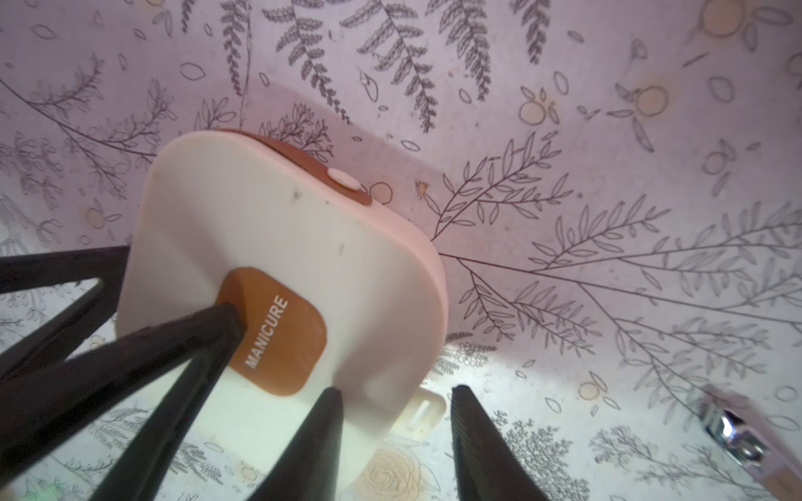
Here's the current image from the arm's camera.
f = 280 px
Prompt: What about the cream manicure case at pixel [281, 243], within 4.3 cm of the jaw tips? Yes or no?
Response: no

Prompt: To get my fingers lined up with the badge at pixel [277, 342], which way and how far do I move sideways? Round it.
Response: 4 cm left

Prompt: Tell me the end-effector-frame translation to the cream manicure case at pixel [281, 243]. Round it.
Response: 4 cm left, then 5 cm up, then 2 cm forward

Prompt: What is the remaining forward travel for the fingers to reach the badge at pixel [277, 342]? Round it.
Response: 1 cm

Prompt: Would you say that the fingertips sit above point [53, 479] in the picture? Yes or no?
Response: yes

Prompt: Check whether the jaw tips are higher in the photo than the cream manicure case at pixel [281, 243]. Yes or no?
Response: no

